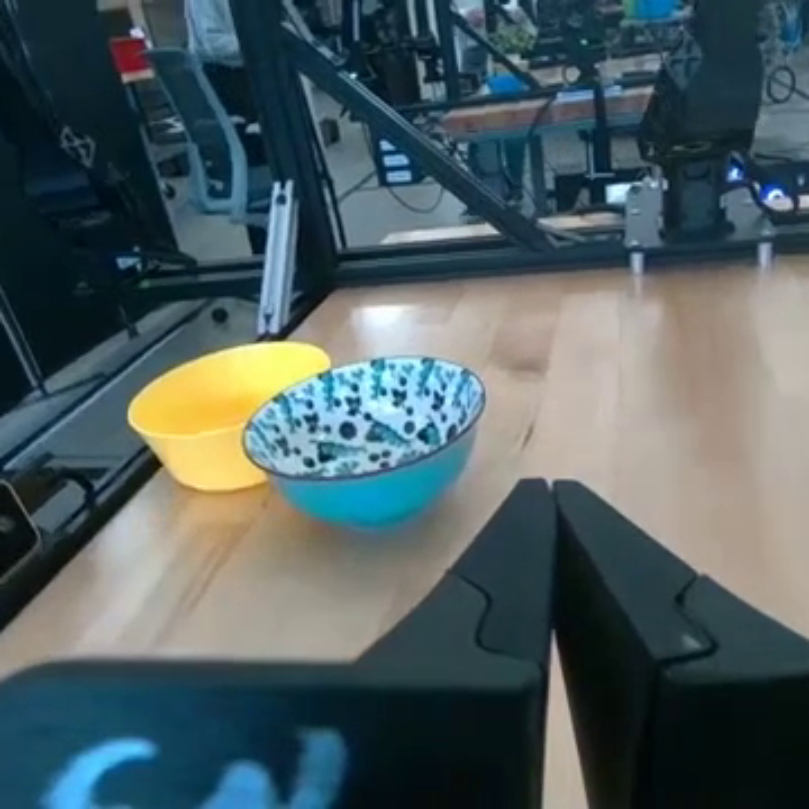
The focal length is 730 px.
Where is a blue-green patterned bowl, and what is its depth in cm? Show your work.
Position in the image: (362, 437)
Edge pixels: (246, 442), (473, 442)
Size in the image = 473 − 246 = 227 px
Real size ≈ 11.9 cm
Depth = focal length × real size ÷ size in the image = 730 × 11.9 ÷ 227 = 38.3 cm
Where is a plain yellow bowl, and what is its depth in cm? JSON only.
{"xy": [194, 407], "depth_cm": 47.1}
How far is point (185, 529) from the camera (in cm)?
39.8
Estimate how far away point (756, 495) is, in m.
0.353
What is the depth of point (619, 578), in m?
0.073
